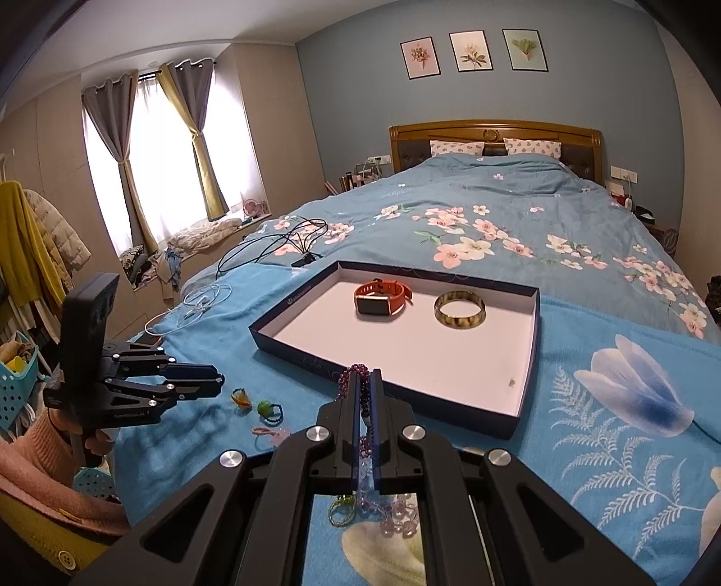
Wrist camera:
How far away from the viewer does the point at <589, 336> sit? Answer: 23.1 centimeters
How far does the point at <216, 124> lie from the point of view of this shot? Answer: 194.0 centimeters
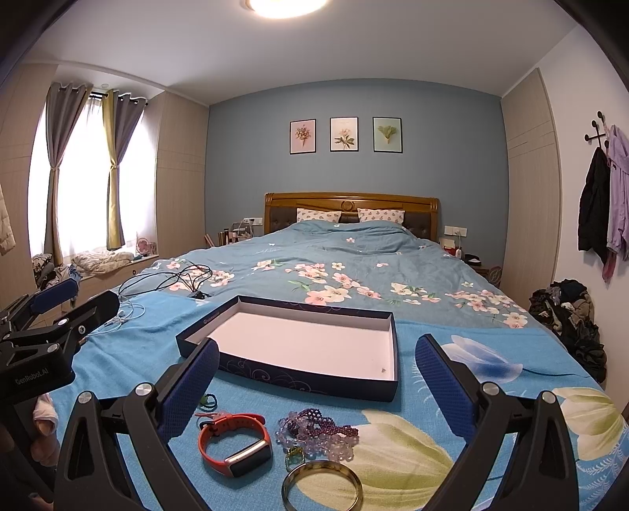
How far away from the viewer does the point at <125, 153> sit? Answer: 177.3 centimeters
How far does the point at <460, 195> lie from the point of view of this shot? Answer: 205.5 centimeters
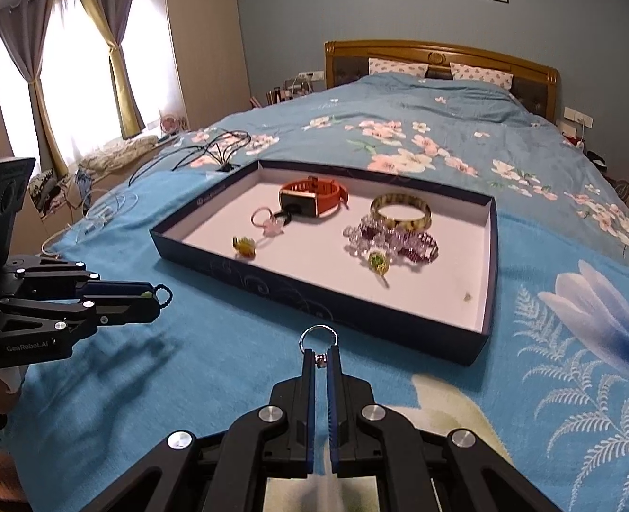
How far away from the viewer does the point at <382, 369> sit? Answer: 15.9 centimeters
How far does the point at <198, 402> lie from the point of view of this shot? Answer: 15.0 centimeters
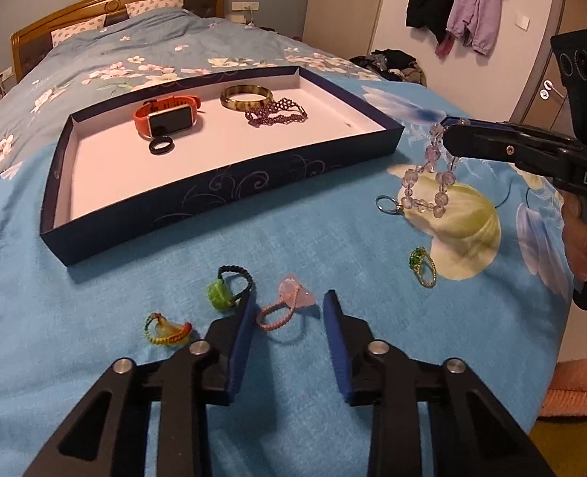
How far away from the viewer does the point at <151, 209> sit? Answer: 13.5 centimeters
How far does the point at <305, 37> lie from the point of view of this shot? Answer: 208.0 centimeters
